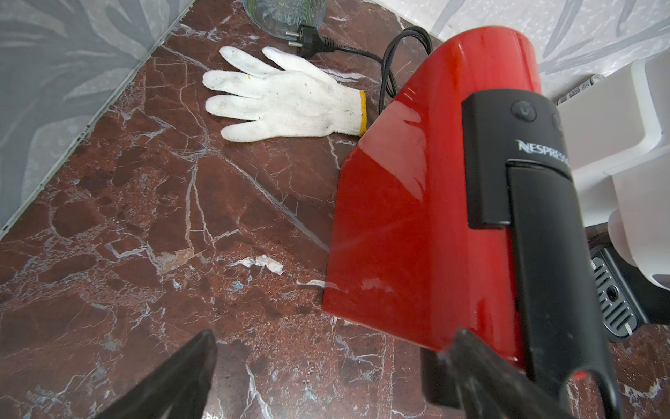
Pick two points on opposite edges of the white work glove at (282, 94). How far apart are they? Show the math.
True size ≈ 18.2 cm
Edges: (231, 94), (364, 94)
Size in pixels = 364 - 231 = 133 px
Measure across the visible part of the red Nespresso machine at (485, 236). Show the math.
True size ≈ 20.2 cm
Edges: (327, 270), (580, 216)
Size in pixels = sqrt((580 - 327)^2 + (270 - 216)^2) = 259 px
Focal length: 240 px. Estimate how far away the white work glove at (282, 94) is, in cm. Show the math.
Distance from the camera = focal length * true size / size in pixels = 240 * 18.2 / 133 = 32.8 cm
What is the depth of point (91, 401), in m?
0.192
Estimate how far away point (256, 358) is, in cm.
23.0
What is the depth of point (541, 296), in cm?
9.1
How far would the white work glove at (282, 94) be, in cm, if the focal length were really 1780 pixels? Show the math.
Distance from the camera = focal length * true size / size in pixels = 1780 * 18.2 / 133 = 243.6 cm
